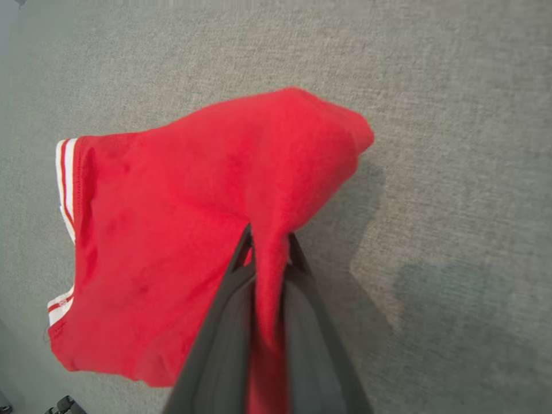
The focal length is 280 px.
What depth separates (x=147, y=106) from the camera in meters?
0.209

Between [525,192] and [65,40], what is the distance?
404mm

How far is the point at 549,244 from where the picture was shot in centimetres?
11.5

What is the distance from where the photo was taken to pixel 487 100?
13.0 cm

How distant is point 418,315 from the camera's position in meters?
0.126

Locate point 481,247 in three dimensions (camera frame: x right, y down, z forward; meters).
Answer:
(0.085, 0.017, 0.122)

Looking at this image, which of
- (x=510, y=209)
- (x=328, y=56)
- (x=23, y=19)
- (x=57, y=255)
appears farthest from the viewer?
(x=23, y=19)

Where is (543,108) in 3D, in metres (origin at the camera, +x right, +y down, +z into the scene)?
(0.113, -0.042, 0.123)

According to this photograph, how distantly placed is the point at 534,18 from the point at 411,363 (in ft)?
0.542

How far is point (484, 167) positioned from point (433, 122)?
0.029 metres

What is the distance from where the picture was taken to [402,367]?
12.6 cm

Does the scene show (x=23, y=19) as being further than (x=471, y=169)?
Yes

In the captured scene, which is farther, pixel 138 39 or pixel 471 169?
pixel 138 39

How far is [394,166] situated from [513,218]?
0.051 m

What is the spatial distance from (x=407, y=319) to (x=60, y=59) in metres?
0.382

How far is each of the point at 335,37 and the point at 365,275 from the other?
13.1 cm

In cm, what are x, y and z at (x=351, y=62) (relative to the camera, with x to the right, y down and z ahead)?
(4.0, -7.8, 15.5)

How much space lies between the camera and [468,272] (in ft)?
0.401

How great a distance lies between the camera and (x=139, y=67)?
0.220 m

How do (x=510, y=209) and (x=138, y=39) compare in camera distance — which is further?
(x=138, y=39)

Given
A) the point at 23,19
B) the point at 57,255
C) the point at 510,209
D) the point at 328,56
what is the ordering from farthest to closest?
the point at 23,19, the point at 57,255, the point at 328,56, the point at 510,209

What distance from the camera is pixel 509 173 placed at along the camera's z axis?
0.123m

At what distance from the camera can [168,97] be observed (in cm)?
20.3
